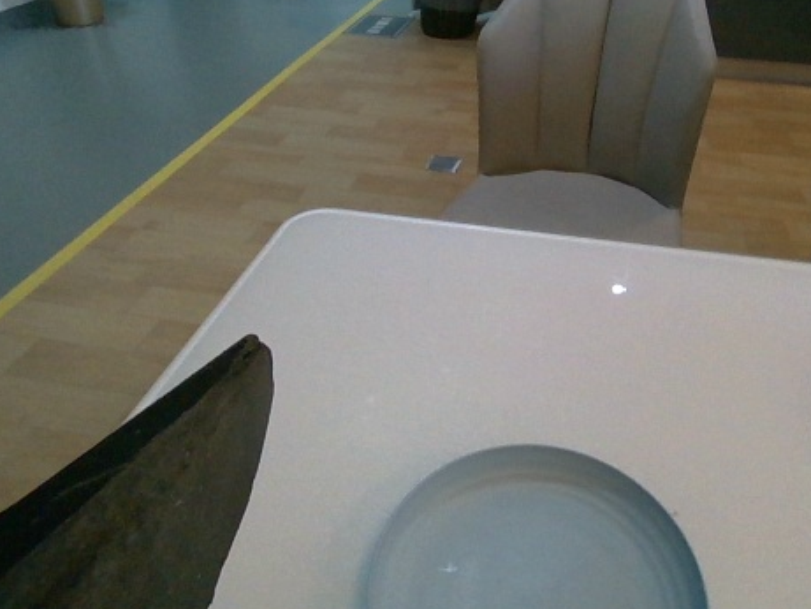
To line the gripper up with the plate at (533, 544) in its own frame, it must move 341 mm down.
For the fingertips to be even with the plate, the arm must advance 210 mm.
